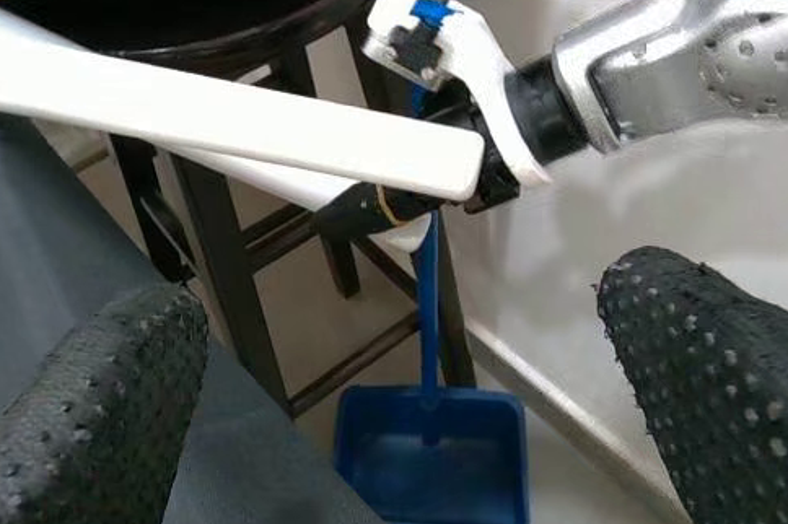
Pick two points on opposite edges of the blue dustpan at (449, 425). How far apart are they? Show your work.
Real span ≈ 25.1 cm
Endpoints: (336, 432), (523, 422)
Apparent span = sqrt((523 - 336)^2 + (432 - 422)^2) = 187 px
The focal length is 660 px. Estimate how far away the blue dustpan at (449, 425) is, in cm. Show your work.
Depth = focal length * real span / apparent span = 660 * 25.1 / 187 = 88.6 cm
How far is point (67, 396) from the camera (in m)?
0.07
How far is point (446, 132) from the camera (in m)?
0.25
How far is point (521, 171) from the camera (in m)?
0.29
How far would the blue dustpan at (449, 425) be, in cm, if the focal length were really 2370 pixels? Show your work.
Depth = focal length * real span / apparent span = 2370 * 25.1 / 187 = 318.1 cm
